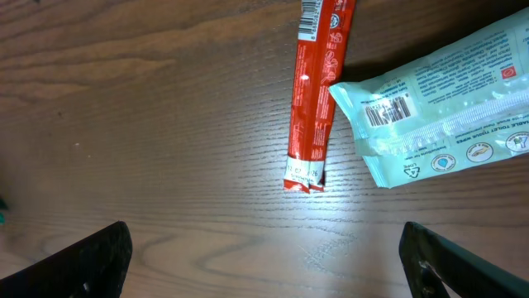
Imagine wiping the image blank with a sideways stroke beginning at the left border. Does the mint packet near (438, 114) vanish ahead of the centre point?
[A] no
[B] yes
A
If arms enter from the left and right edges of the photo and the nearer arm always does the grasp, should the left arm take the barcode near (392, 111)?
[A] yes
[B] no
B
